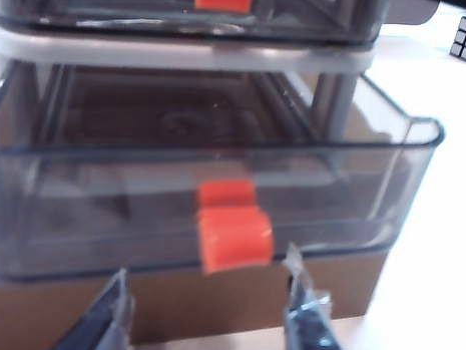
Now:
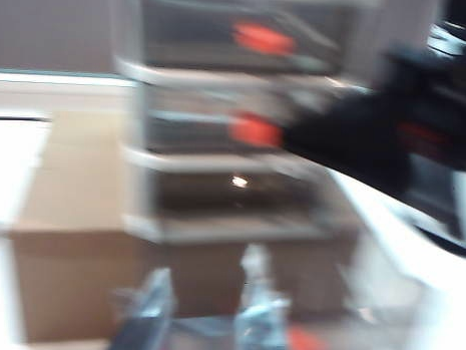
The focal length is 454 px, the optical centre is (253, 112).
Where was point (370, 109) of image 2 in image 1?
moved
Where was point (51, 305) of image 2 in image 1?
out of view
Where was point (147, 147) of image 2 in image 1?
[8, 20]
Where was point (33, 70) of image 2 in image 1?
out of view
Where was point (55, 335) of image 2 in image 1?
out of view
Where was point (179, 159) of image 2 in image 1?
[73, 42]
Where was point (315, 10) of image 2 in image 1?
out of view
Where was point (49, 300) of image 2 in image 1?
out of view
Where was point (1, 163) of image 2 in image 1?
out of view
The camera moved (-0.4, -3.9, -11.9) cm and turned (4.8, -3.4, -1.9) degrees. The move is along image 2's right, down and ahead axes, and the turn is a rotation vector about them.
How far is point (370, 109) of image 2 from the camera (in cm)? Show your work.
In image 1: it moved, so can't triangulate
Depth ≈ 23.2 cm
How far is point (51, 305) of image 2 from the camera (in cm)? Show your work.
In image 1: out of view, so can't triangulate
Depth ≈ 29.7 cm
